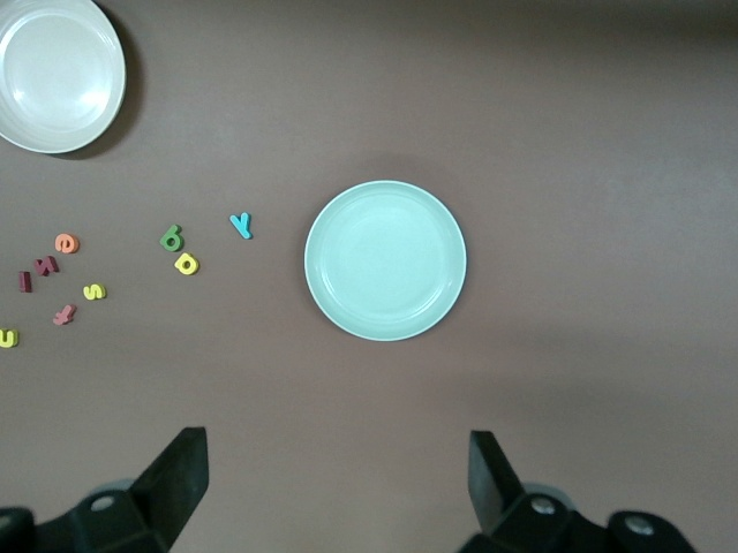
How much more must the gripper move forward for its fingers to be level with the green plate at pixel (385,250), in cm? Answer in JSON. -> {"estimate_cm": 41.2}
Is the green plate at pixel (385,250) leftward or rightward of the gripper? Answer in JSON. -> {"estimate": "right"}
